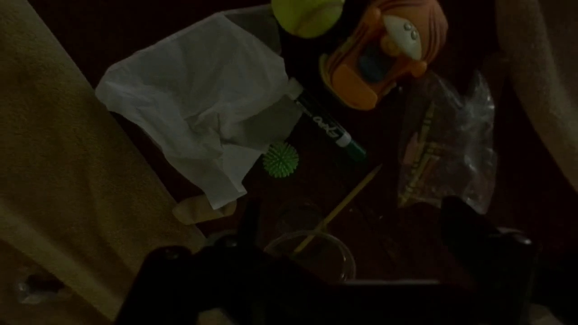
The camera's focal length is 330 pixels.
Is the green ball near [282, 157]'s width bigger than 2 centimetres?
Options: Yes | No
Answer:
Yes
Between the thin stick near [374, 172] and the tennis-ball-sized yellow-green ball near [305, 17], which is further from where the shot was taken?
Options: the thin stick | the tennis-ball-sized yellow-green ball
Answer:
the thin stick
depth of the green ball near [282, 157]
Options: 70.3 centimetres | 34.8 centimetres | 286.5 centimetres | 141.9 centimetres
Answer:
34.8 centimetres
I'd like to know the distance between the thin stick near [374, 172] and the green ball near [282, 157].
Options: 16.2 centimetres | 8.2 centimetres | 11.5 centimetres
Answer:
11.5 centimetres
